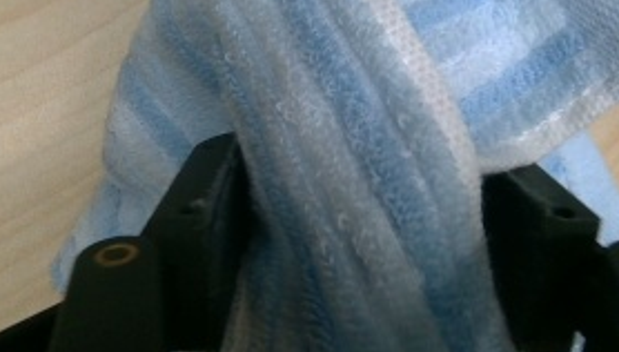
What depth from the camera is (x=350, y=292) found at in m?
0.083

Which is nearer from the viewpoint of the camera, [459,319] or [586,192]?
[459,319]

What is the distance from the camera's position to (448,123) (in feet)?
0.262

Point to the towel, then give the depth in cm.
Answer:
[361,208], 8.1 cm

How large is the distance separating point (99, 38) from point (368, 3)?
94mm

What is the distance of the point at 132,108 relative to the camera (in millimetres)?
121

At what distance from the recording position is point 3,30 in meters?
0.135

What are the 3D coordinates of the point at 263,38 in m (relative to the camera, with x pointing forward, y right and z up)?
(0.087, -0.008, 0.025)

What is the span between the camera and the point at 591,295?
0.227ft

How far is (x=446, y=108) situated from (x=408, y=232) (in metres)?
0.022

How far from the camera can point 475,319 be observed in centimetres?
8.3

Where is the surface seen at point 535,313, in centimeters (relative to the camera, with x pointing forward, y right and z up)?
(7.8, 3.6, -2.1)

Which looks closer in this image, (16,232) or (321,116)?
(321,116)

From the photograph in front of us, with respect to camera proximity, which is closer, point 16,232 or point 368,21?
point 368,21

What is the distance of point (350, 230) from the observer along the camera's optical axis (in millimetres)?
82

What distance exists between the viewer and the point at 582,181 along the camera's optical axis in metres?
0.168
